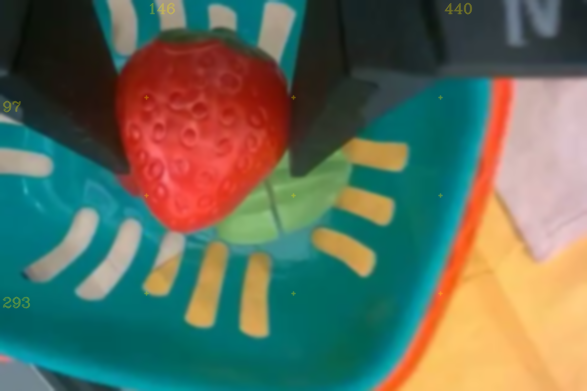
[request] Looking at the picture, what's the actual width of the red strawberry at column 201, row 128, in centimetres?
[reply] The red strawberry at column 201, row 128: about 3.9cm.
